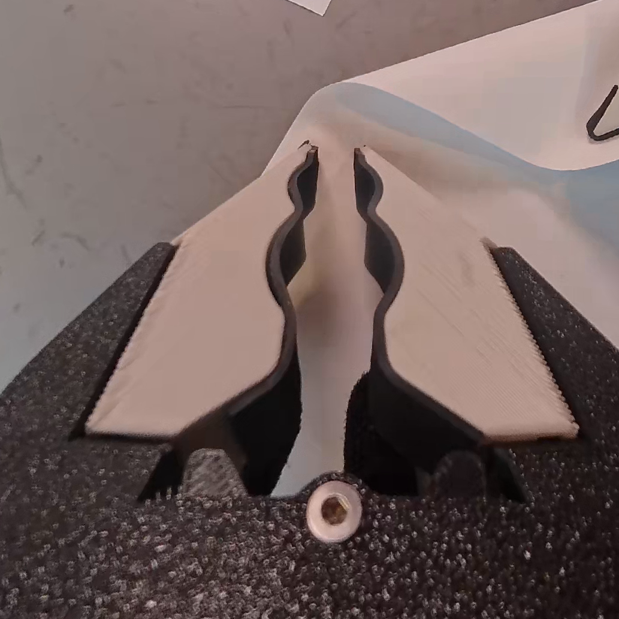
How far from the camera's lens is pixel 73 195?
152 mm

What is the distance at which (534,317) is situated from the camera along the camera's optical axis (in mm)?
81

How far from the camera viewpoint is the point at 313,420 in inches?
6.12

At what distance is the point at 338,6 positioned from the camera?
14.2 cm

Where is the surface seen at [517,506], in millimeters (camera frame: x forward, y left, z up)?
(57, -23, -20)

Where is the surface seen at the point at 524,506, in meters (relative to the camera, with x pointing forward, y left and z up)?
(0.057, -0.024, -0.021)

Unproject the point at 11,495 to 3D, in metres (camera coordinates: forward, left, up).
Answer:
(0.066, 0.035, -0.020)

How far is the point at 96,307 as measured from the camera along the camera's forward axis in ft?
0.285

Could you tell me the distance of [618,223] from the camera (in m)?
0.145

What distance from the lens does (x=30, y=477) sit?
6.7 cm

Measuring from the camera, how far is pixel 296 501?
60mm

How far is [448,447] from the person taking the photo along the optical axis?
7.2 centimetres
